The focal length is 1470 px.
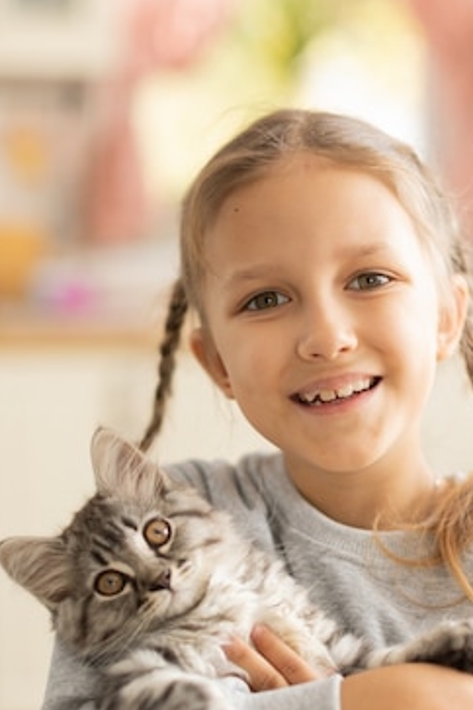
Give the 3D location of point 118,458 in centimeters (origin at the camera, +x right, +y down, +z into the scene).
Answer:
(-9, 8, 115)

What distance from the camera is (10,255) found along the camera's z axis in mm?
3925

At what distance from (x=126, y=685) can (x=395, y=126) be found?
3.42 metres

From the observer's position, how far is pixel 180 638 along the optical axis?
3.51ft

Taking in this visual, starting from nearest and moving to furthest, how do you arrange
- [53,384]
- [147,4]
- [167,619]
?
1. [167,619]
2. [53,384]
3. [147,4]

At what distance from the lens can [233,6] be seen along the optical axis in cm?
409

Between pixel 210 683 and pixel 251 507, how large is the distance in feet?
0.95

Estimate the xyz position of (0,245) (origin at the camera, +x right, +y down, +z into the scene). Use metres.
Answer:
(-0.62, -0.29, 3.91)

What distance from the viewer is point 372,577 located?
1.16m

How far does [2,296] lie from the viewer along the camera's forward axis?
392 cm

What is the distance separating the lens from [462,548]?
1145 mm

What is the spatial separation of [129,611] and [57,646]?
65 mm

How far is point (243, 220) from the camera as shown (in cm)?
115

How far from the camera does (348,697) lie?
3.25 feet

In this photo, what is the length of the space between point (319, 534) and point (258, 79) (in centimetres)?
318

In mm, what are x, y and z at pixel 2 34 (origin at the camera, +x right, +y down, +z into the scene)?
(-570, -782, 3657)

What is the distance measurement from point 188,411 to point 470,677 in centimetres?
204

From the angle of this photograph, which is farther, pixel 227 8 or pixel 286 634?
pixel 227 8

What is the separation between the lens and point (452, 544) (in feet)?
3.76

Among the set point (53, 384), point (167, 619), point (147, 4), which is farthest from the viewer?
point (147, 4)

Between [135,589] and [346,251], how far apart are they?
30 centimetres

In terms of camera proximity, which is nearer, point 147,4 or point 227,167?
point 227,167

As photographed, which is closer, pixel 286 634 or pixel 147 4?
pixel 286 634
